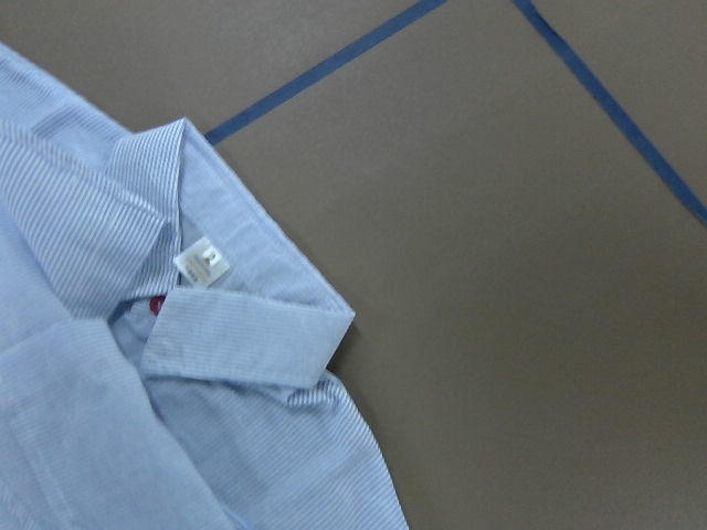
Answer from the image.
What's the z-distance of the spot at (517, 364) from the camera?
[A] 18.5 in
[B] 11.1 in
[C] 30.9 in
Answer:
B
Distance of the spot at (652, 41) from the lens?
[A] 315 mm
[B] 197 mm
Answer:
A
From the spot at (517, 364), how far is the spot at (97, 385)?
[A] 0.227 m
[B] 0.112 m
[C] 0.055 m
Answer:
A
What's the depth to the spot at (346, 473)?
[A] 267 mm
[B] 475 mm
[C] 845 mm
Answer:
A
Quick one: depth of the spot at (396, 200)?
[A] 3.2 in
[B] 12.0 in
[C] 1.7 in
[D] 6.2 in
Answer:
B
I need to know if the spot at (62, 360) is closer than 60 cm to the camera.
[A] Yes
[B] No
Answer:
A
